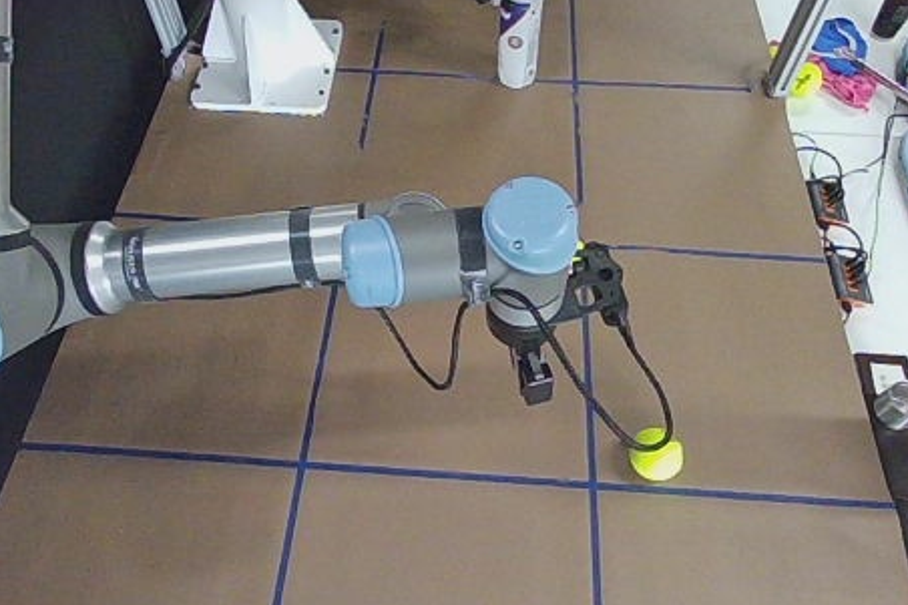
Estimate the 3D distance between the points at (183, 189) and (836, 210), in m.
1.185
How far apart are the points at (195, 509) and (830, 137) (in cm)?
137.2
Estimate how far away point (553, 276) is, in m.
0.611
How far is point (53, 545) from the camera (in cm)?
96.1
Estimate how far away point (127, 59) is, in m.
1.486
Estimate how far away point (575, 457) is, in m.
1.028
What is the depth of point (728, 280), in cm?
119.8
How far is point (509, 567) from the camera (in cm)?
94.6
